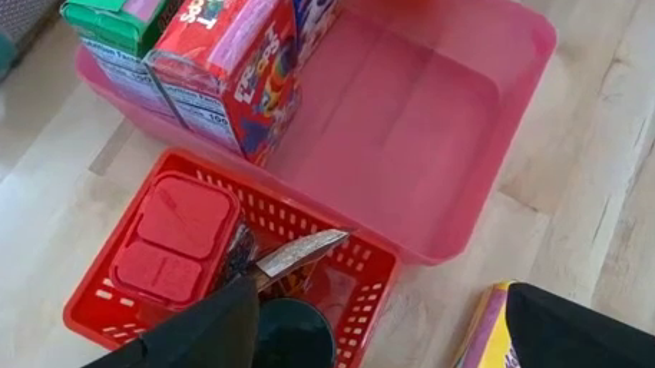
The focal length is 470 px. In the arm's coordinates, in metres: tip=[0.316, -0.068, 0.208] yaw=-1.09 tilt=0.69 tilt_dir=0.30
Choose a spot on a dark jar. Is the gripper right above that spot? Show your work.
Dark jar: pixel (288, 351)
Where the gripper would land: (337, 334)
Error right in the image ≈ -0.021 m
Error up in the image ≈ -0.007 m
Image right, in the arm's axes = (cos(yaw), sin(yaw)) = (cos(-1.09), sin(-1.09)) = (0.462, -0.887)
Image up, in the arm's axes = (-sin(yaw), cos(yaw)) = (0.887, 0.462)
Move = error right × image right + error up × image up = -0.021 × (0.462, -0.887) + (-0.007) × (0.887, 0.462) = (-0.016, 0.015) m
New position = tip + move = (0.316, -0.068) + (-0.016, 0.015) = (0.300, -0.053) m
Length of the move = √((-0.016)² + 0.015²) = 0.022 m
Lined up (within 0.02 m)? 0.022 ≥ 0.02, so no
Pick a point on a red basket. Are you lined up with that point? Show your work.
Red basket: pixel (374, 264)
Where the gripper would land: (337, 334)
Error right in the image ≈ 0.030 m
Error up in the image ≈ 0.047 m
Image right, in the arm's axes = (cos(yaw), sin(yaw)) = (cos(-1.09), sin(-1.09)) = (0.462, -0.887)
Image up, in the arm's axes = (-sin(yaw), cos(yaw)) = (0.887, 0.462)
Move = error right × image right + error up × image up = 0.030 × (0.462, -0.887) + 0.047 × (0.887, 0.462) = (0.056, -0.005) m
New position = tip + move = (0.316, -0.068) + (0.056, -0.005) = (0.372, -0.073) m
Length of the move = √(0.056² + (-0.005)²) = 0.056 m
Lined up (within 0.02 m)? 0.056 ≥ 0.02, so no
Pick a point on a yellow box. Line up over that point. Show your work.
Yellow box: pixel (495, 365)
Where the gripper would land: (337, 334)
Error right in the image ≈ 0.098 m
Error up in the image ≈ -0.011 m
Image right, in the arm's axes = (cos(yaw), sin(yaw)) = (cos(-1.09), sin(-1.09)) = (0.462, -0.887)
Image up, in the arm's axes = (-sin(yaw), cos(yaw)) = (0.887, 0.462)
Move = error right × image right + error up × image up = 0.098 × (0.462, -0.887) + (-0.011) × (0.887, 0.462) = (0.036, -0.092) m
New position = tip + move = (0.316, -0.068) + (0.036, -0.092) = (0.352, -0.160) m
Length of the move = √(0.036² + (-0.092)²) = 0.099 m
Already lined up (within 0.02 m)? 0.099 ≥ 0.02, so no
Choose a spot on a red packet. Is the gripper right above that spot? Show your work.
Red packet: pixel (174, 236)
Where the gripper would land: (337, 334)
Error right in the image ≈ -0.077 m
Error up in the image ≈ 0.048 m
Image right, in the arm's axes = (cos(yaw), sin(yaw)) = (cos(-1.09), sin(-1.09)) = (0.462, -0.887)
Image up, in the arm's axes = (-sin(yaw), cos(yaw)) = (0.887, 0.462)
Move = error right × image right + error up × image up = -0.077 × (0.462, -0.887) + 0.048 × (0.887, 0.462) = (0.007, 0.090) m
New position = tip + move = (0.316, -0.068) + (0.007, 0.090) = (0.323, 0.022) m
Length of the move = √(0.007² + 0.090²) = 0.090 m
Lined up (within 0.02 m)? 0.090 ≥ 0.02, so no
